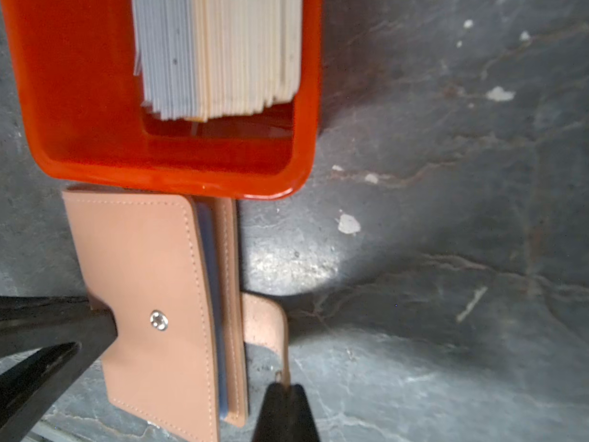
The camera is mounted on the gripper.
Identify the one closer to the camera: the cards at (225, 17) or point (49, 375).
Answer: The cards at (225, 17).
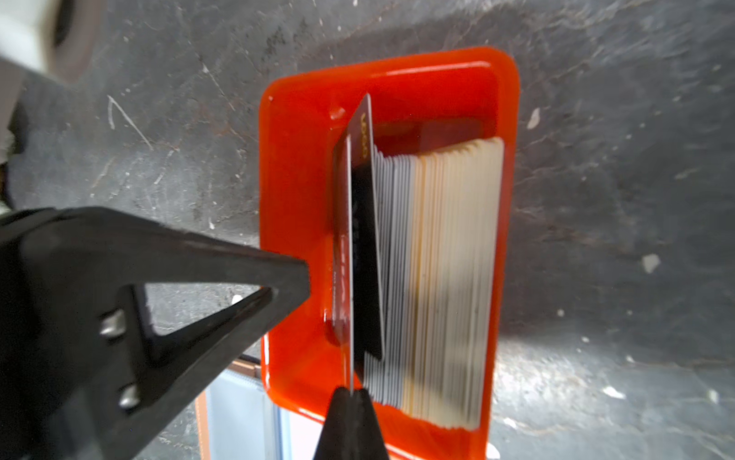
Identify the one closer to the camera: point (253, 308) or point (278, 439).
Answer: Point (253, 308).
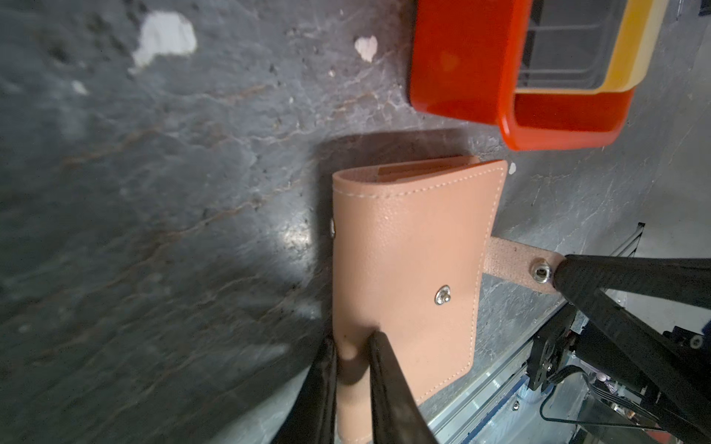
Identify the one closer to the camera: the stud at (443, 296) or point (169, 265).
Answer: Point (169, 265).
